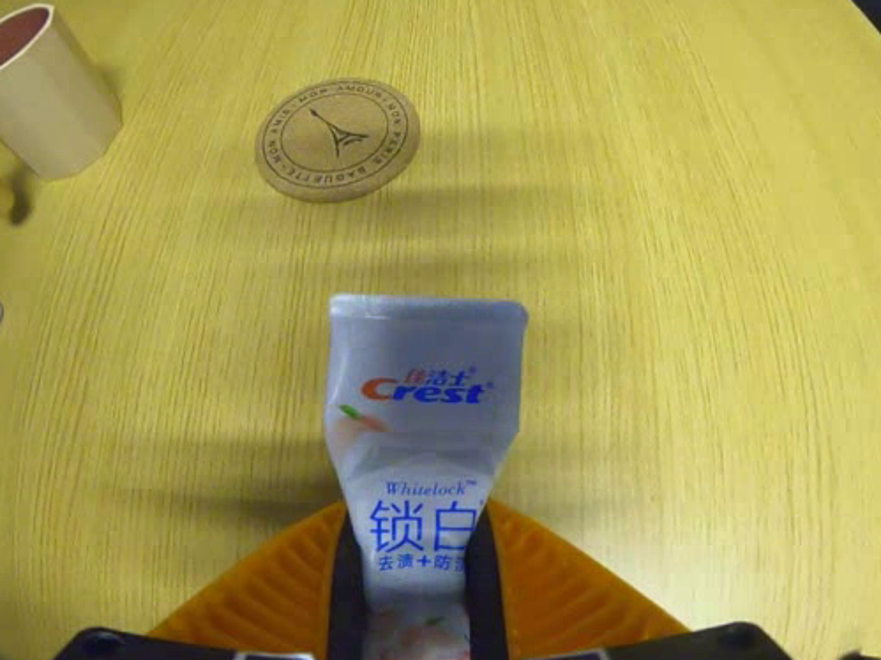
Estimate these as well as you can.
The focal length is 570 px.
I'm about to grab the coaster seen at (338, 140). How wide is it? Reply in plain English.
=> The true width of the coaster seen at (338, 140) is 9.0 cm.
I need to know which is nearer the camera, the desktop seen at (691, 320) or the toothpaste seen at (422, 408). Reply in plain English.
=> Depth-wise, of the desktop seen at (691, 320) and the toothpaste seen at (422, 408), the nearer is the toothpaste.
